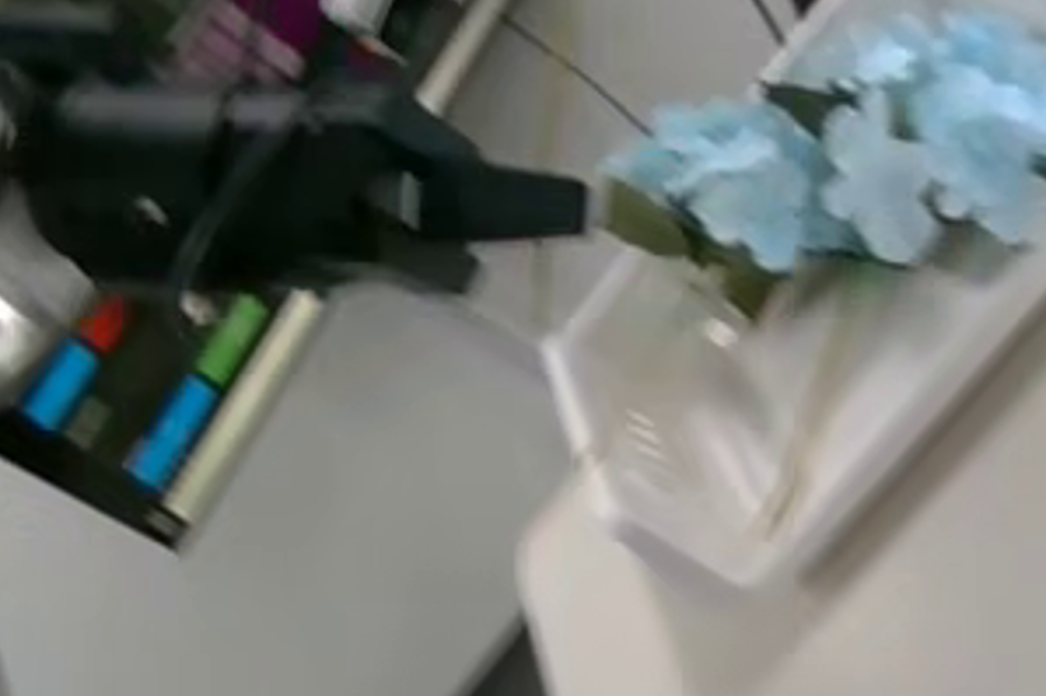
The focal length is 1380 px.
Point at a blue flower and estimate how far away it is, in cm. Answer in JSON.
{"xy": [876, 180], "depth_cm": 71.3}
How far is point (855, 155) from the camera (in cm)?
70.8
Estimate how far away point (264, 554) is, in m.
2.475
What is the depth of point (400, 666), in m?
2.698
